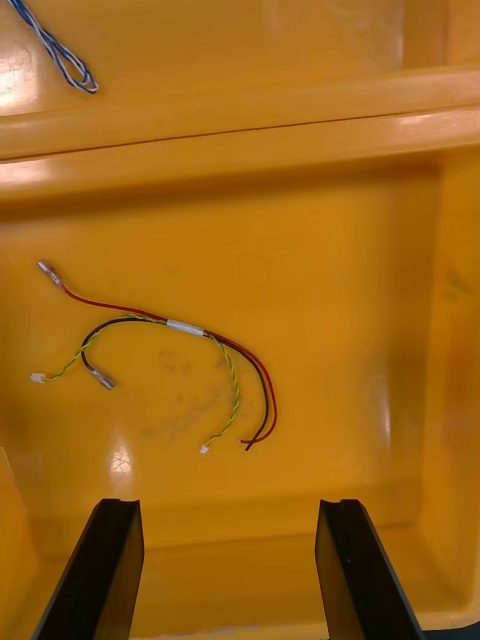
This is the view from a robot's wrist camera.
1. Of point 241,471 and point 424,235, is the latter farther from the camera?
no
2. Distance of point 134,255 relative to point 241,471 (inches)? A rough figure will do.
7 inches
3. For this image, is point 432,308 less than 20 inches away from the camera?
yes
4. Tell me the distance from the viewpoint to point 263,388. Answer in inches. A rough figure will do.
10 inches
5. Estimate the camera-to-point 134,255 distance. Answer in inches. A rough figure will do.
9 inches
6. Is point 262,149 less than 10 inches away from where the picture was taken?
yes
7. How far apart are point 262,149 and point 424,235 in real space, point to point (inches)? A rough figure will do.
5 inches
